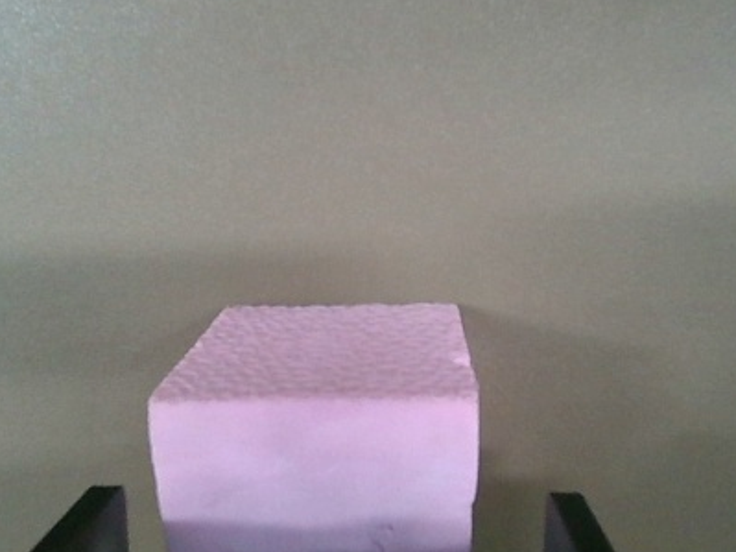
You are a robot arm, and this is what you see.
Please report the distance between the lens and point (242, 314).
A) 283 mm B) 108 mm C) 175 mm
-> C
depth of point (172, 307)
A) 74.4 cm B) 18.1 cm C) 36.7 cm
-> B
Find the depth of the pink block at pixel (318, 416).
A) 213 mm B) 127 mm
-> B
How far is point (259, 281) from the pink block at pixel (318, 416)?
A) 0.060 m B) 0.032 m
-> A
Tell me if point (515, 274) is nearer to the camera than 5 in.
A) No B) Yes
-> A
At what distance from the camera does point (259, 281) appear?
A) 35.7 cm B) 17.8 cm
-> B
